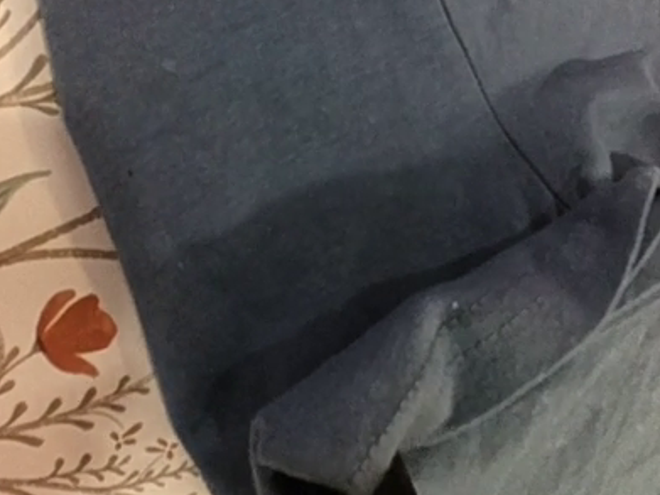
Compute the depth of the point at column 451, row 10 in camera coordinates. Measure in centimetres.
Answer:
It's about 13.3cm away.
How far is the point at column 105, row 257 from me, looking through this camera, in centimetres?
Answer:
10.1cm or so.
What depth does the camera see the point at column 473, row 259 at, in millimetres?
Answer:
Maybe 137mm.
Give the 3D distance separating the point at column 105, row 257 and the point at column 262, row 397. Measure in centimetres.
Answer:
About 4.1cm apart.
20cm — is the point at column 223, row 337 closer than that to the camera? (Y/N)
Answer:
Y
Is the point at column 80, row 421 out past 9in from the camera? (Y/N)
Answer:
N
